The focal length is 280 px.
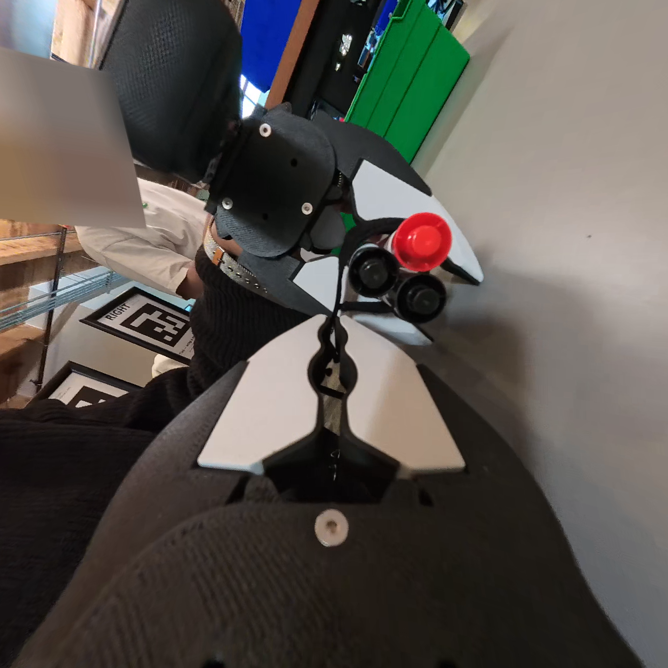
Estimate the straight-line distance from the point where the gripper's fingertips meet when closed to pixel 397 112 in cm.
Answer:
35.1

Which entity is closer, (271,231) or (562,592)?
(562,592)

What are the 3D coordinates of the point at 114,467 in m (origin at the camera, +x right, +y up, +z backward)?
(-0.193, -0.118, -0.248)

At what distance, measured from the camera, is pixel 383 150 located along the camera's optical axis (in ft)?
0.476

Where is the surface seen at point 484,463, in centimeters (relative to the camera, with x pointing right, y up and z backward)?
(3.6, -3.1, -6.6)

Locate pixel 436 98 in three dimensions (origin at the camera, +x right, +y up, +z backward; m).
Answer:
(0.128, 0.295, -0.351)

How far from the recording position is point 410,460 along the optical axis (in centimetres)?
6.6

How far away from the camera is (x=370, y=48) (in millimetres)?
2114

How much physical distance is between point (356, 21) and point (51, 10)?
7.411ft

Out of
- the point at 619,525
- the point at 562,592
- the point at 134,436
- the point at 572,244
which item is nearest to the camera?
the point at 562,592

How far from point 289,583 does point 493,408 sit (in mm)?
113

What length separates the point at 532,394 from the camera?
0.112m

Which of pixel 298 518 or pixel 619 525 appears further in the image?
pixel 619 525

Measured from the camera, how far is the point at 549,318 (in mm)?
118

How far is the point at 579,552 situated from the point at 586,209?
0.430 feet

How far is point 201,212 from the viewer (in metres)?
0.877

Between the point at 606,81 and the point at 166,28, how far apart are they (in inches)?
7.83

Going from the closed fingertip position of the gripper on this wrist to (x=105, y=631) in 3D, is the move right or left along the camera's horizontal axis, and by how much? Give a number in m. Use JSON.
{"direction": "left", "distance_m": 0.032}

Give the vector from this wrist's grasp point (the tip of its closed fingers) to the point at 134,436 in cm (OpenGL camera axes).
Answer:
(-19.2, -10.6, -12.4)

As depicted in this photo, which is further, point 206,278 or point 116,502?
point 206,278

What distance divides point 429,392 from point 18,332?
516.9cm

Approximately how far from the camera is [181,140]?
0.075 m

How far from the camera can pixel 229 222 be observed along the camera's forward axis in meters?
0.152

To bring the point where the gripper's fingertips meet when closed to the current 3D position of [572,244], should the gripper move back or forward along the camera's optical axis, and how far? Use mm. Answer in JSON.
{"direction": "back", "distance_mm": 23}

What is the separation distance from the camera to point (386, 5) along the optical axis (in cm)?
250.0

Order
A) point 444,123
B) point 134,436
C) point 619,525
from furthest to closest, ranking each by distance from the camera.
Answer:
1. point 444,123
2. point 134,436
3. point 619,525

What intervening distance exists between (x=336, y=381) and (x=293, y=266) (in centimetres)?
29.9
